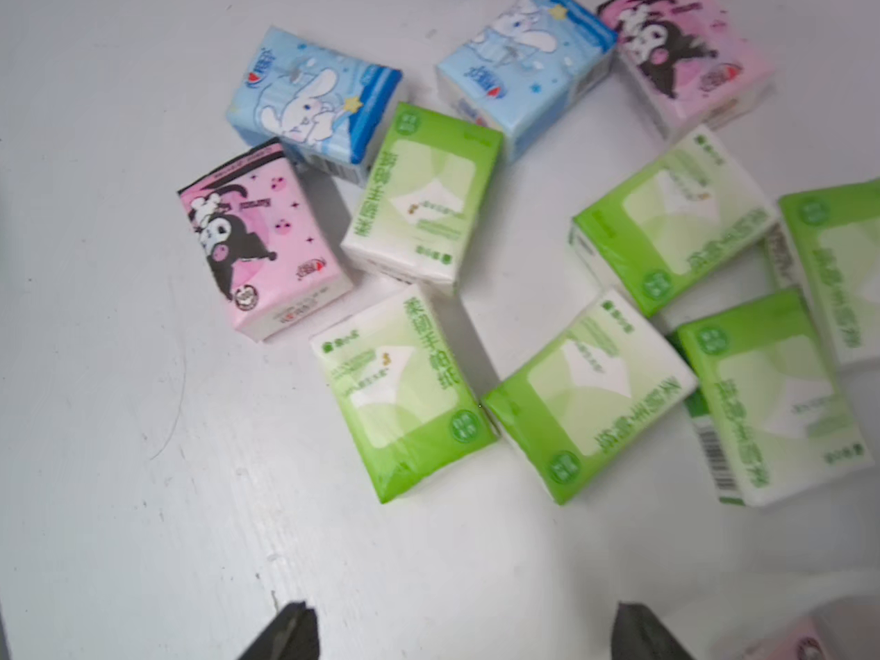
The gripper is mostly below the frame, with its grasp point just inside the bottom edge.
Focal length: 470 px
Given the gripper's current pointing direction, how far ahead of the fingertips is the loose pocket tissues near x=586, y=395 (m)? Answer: The loose pocket tissues near x=586, y=395 is 0.104 m ahead.
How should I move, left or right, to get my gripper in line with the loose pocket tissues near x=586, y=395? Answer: I'd say right.
